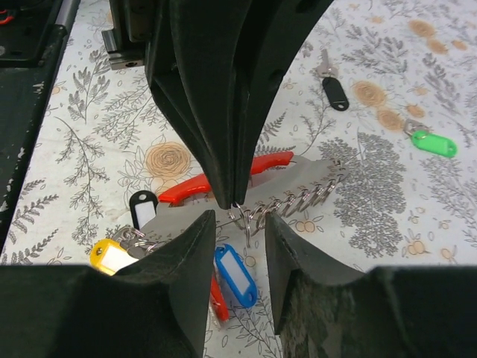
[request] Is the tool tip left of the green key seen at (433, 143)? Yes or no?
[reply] yes
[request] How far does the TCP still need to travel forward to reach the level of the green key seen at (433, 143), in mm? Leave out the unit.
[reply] 141
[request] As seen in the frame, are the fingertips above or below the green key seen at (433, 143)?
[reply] below
